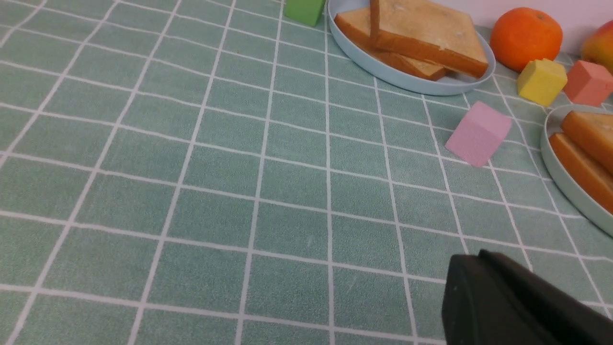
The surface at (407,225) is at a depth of 304 millimeters.
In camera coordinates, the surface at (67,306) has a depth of 202 millimeters.
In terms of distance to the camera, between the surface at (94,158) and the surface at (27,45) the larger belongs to the surface at (27,45).
